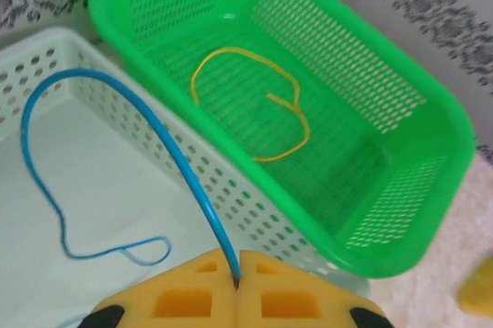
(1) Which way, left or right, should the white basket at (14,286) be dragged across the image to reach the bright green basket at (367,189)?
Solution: Right
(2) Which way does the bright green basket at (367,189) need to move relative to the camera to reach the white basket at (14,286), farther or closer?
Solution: Closer
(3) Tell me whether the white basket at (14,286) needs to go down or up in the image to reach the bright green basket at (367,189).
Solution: Up
